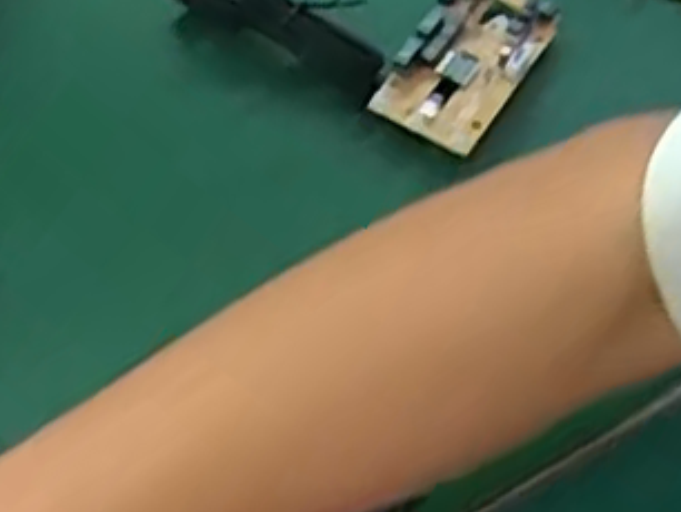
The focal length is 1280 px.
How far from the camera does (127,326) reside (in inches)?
19.04

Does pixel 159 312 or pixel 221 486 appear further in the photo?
pixel 159 312

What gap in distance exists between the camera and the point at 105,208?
509mm

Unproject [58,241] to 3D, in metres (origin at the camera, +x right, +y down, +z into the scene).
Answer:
(-0.111, -0.006, 0.502)

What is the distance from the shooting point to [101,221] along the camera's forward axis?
507 mm

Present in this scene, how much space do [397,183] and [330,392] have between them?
162 millimetres

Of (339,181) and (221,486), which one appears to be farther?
(339,181)

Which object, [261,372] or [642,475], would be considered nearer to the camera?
[261,372]

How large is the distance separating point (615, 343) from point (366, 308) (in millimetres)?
66

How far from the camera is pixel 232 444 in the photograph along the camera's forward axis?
0.342 meters

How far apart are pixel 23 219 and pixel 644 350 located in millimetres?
270

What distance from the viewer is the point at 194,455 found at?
1.125ft

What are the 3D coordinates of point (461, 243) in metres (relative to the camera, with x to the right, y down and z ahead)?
(0.031, -0.003, 0.330)

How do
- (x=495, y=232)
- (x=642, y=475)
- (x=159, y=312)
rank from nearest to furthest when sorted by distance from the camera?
1. (x=495, y=232)
2. (x=642, y=475)
3. (x=159, y=312)

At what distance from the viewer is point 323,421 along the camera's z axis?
34.1cm

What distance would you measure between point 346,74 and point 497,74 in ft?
0.195

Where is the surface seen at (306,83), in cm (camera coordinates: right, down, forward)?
(-1.4, -6.8, 50.7)

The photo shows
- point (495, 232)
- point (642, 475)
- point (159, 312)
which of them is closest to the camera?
point (495, 232)

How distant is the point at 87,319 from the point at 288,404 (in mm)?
169

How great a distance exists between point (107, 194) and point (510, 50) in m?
0.169

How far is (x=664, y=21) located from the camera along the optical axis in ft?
1.719

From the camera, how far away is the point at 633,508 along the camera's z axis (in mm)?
423

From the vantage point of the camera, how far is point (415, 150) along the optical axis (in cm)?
49.0
